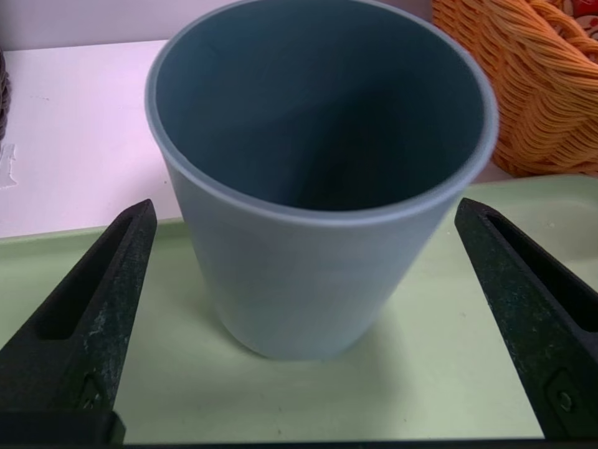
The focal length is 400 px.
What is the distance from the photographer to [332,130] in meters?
0.14

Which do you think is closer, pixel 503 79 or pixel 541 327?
pixel 541 327

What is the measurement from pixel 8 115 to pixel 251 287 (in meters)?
0.22

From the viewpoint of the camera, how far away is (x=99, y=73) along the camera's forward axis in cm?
25.0

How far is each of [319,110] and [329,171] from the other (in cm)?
2.6

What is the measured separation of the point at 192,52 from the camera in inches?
3.82

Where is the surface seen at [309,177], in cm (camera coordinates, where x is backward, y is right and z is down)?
(-15.7, 0.4, -1.8)

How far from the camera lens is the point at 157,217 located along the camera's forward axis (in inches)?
7.56

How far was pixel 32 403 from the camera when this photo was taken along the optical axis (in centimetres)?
5.9

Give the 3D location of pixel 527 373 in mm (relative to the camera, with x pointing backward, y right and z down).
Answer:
(-92, 51, 33)

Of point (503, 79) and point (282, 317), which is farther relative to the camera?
point (503, 79)

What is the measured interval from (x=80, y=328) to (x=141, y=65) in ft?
0.76

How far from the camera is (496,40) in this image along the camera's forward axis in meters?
0.18

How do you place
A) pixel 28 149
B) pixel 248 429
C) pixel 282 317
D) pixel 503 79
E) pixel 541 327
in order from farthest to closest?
1. pixel 28 149
2. pixel 503 79
3. pixel 248 429
4. pixel 282 317
5. pixel 541 327

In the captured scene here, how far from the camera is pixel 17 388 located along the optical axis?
6.1 cm

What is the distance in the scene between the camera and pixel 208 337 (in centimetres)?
16.0

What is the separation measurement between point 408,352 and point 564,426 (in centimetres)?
8.2
